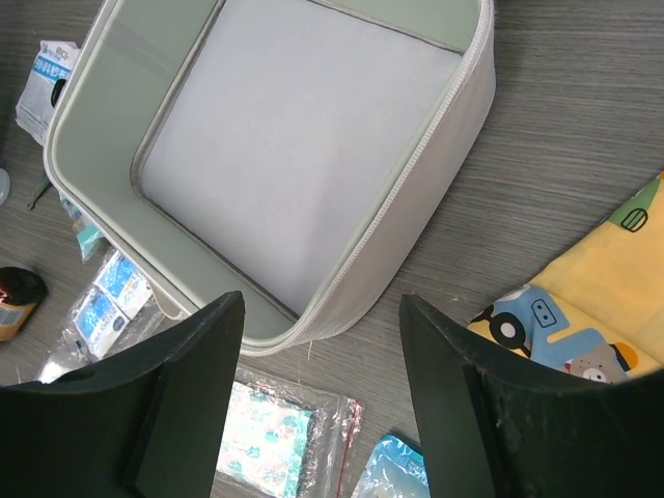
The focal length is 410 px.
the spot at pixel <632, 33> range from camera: 22.8cm.
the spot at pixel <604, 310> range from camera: 20.9cm.
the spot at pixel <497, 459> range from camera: 6.8cm.
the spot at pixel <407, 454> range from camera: 24.9cm.
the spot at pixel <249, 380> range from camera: 30.2cm.
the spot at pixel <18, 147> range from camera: 45.2cm.
